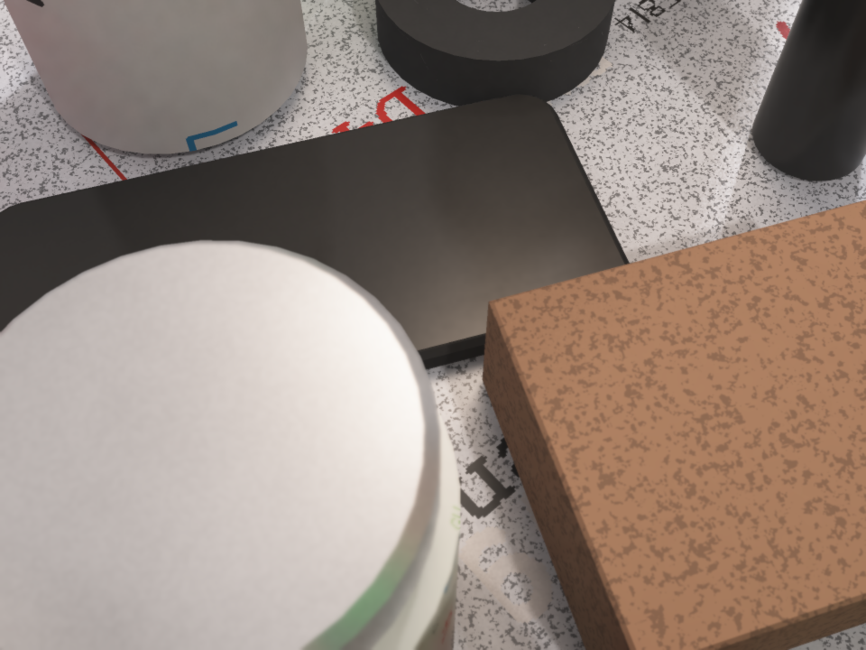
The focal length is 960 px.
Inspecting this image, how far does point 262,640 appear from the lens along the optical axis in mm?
99

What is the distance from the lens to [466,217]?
245mm

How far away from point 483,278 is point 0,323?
116 millimetres

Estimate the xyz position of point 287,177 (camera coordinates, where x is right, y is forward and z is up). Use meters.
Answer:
(-0.038, 0.253, 0.039)

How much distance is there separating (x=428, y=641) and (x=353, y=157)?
0.157 metres

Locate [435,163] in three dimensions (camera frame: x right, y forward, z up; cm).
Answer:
(0.1, 25.5, 4.3)

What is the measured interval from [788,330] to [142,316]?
0.132 m

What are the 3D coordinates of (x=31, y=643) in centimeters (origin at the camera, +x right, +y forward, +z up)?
(-4.1, 9.9, -3.3)

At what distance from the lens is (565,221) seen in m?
0.245

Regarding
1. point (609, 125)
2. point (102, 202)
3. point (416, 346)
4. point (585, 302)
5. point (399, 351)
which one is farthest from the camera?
point (609, 125)

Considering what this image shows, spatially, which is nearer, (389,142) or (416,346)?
(416,346)

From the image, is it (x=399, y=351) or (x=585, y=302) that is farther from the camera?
(x=585, y=302)

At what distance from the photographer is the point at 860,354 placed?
0.629 ft

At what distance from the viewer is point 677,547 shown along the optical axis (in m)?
0.172

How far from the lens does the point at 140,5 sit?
21.8 centimetres

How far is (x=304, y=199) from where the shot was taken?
9.80 inches

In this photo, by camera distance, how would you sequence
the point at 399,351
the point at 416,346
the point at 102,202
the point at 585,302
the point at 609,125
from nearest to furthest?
the point at 399,351
the point at 585,302
the point at 416,346
the point at 102,202
the point at 609,125

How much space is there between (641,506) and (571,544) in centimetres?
1.7

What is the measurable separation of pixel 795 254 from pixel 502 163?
0.082 m

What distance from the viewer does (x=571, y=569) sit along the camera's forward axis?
190mm

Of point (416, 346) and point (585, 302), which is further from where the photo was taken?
point (416, 346)

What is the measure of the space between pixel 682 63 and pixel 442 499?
0.202 meters

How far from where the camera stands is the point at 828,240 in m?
0.206
